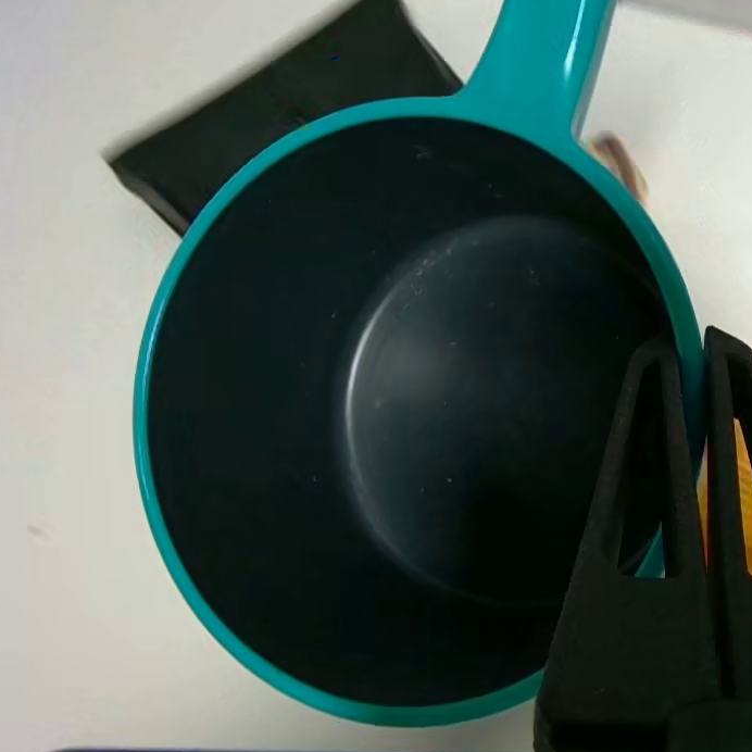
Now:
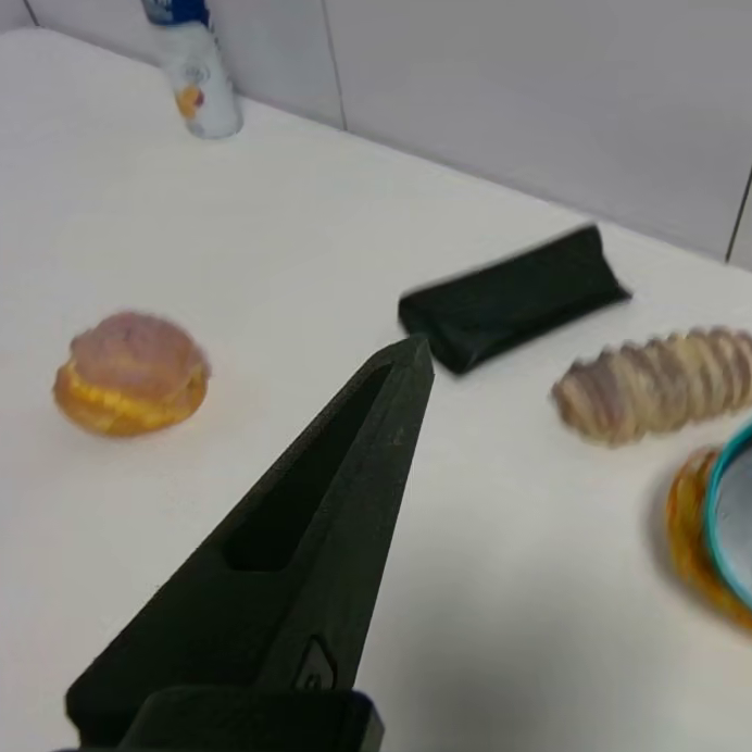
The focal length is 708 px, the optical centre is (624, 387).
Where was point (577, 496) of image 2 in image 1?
hidden
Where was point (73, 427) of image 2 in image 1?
out of view
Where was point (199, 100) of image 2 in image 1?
out of view
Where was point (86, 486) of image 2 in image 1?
out of view
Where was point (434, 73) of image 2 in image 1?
out of view
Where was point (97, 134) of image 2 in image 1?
out of view
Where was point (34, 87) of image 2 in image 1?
out of view
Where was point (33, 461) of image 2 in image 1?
out of view
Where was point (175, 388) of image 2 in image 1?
out of view
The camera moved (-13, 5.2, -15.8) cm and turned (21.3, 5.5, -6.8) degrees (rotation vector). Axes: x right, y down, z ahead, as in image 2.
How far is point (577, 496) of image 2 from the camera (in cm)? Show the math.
Same point in image 1: hidden, so can't triangulate
Depth by eye ≈ 45.1 cm
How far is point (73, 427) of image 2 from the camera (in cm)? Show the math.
Same point in image 1: out of view, so can't triangulate
Depth by eye ≈ 44.1 cm
